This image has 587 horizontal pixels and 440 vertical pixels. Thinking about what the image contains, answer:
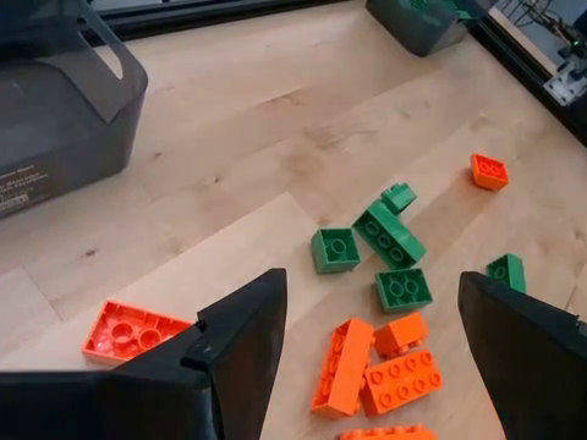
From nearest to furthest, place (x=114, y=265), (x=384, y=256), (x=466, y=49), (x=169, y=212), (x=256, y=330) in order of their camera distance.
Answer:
(x=256, y=330) < (x=114, y=265) < (x=169, y=212) < (x=384, y=256) < (x=466, y=49)

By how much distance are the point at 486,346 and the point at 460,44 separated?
0.689 m

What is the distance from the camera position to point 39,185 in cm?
27.2

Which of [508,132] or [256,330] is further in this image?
[508,132]

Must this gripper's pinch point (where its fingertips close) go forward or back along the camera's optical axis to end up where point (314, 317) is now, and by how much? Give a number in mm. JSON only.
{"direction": "forward", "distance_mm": 206}

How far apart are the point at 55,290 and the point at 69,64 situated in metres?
0.189

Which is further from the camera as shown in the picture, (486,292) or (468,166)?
(468,166)

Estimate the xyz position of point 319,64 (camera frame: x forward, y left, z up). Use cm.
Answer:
(47.7, -3.2, 18.8)

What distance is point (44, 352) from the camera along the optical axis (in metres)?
0.249

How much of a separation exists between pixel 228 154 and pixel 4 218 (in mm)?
167

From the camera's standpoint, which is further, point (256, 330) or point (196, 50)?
point (196, 50)

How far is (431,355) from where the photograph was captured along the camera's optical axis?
299mm

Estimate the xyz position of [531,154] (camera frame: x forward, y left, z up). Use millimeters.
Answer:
(550, -351, 97)

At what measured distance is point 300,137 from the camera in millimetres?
406

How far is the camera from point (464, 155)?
19.31 inches

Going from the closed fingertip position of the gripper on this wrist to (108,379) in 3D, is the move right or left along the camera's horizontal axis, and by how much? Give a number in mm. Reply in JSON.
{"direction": "left", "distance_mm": 39}

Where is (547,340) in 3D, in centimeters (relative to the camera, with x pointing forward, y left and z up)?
(6.3, -4.4, -2.1)

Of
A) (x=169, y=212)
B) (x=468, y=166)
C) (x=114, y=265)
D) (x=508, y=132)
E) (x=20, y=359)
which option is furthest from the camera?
(x=508, y=132)

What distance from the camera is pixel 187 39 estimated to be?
42.0 cm

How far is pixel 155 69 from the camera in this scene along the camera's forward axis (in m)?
0.387

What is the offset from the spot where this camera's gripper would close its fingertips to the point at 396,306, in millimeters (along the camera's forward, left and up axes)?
(212, -64, -51)

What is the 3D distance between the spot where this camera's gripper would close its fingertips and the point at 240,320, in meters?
0.045

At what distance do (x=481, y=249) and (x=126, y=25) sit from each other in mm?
418

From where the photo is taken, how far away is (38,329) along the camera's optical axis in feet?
0.834

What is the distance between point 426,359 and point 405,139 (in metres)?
0.265

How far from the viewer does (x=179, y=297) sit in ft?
0.950

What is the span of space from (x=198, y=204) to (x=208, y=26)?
0.227 meters
